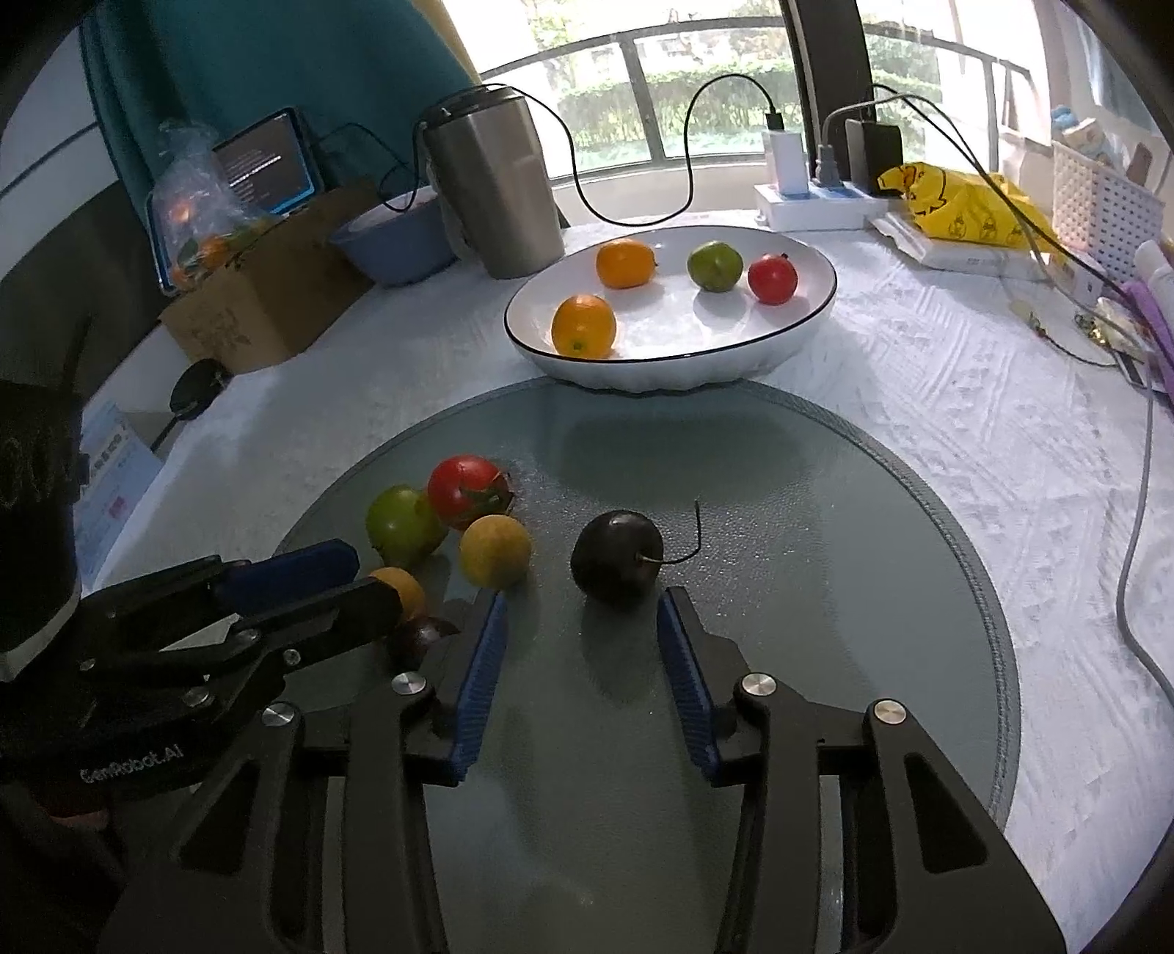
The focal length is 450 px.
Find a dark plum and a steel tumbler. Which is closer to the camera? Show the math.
Dark plum: pixel (617, 560), depth ~ 12.4 cm
Steel tumbler: pixel (492, 191), depth ~ 29.3 cm
Depths: 12.4 < 29.3
Closer to the camera: dark plum
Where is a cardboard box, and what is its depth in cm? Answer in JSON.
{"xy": [257, 309], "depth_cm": 33.6}
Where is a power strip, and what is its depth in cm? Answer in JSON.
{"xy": [815, 202], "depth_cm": 27.4}
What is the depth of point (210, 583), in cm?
12.5
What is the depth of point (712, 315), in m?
0.223
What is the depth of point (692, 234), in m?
0.267
